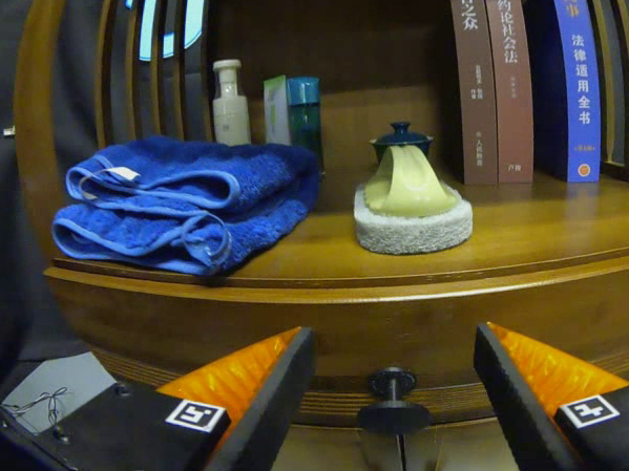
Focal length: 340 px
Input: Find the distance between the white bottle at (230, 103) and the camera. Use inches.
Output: 15.0
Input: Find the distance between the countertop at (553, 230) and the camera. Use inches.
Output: 6.9
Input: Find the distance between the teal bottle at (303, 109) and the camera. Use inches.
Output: 14.4
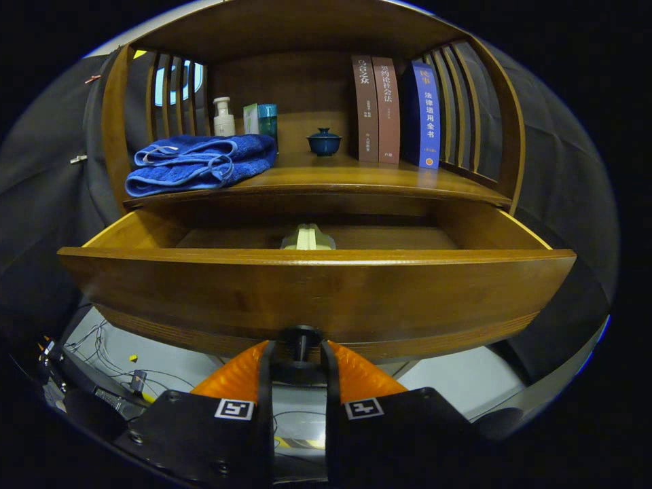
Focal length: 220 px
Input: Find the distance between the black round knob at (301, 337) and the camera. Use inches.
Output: 5.0
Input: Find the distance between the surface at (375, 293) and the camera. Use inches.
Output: 4.7
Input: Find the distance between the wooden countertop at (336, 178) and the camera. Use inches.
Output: 9.5
